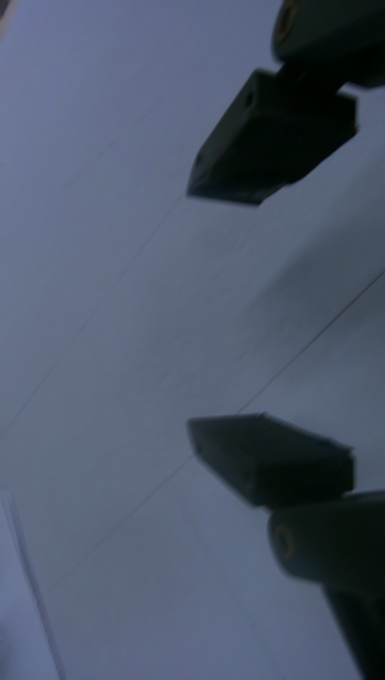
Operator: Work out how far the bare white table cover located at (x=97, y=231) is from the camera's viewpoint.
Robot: 193 millimetres.
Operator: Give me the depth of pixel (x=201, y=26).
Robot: 174 millimetres.
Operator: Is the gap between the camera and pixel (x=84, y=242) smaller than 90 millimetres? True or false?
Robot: False.
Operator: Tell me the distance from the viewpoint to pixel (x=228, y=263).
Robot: 143 millimetres.
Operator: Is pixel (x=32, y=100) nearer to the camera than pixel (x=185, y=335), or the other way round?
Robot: Pixel (x=185, y=335).
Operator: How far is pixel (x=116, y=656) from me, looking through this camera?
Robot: 143 millimetres.
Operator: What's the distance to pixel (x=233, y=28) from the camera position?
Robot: 162 millimetres.
